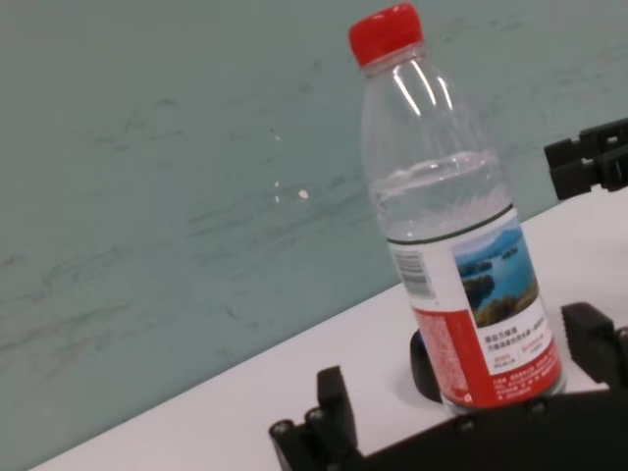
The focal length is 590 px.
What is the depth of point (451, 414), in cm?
31.1
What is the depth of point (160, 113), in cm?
50.2
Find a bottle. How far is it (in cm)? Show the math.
Position in the image: (439, 191)
Edges: (383, 231), (507, 188)
Apparent span = √((507 - 383)² + (231 - 188)²) = 131 px
Physical span ≈ 6.0 cm
Depth = focal length × physical span / apparent span = 590 × 6.0 / 131 = 27.0 cm
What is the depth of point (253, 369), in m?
0.527
